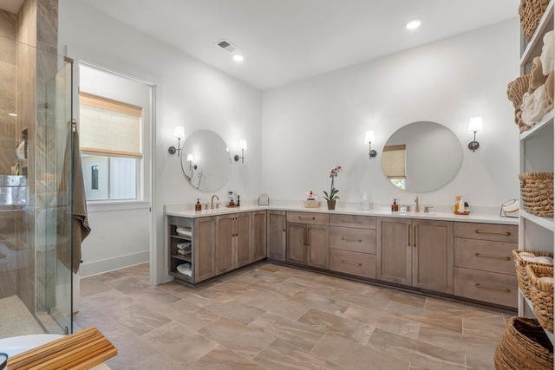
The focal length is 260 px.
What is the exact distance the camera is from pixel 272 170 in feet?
15.8

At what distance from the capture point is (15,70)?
8.54ft

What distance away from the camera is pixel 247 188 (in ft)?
15.3

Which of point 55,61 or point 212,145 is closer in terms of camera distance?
point 55,61

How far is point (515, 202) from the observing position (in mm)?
2713

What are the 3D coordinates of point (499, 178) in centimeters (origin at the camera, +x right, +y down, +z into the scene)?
(249, -8, 297)

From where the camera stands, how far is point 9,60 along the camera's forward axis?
257 centimetres

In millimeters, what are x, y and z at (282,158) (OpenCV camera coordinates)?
(85, -478, 4695)

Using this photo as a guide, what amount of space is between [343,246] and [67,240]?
2985 mm

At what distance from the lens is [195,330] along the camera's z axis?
7.38 ft

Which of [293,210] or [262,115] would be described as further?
[262,115]

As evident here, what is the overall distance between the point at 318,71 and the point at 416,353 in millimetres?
3796

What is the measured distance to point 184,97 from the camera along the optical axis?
3.63 meters

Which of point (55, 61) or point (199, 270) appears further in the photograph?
point (199, 270)

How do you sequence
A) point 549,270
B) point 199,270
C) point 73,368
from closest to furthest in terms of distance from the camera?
point 73,368
point 549,270
point 199,270

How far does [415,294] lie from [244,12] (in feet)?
11.9

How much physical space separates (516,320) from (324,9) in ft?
9.81

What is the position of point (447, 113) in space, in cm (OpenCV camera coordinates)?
(211, -88, 327)

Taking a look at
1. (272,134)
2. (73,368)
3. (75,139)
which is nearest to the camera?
(73,368)

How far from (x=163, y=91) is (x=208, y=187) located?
1433mm

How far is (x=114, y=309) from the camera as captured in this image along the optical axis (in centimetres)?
262

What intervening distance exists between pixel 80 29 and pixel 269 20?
1.92 metres

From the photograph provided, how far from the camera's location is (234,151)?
4418 mm
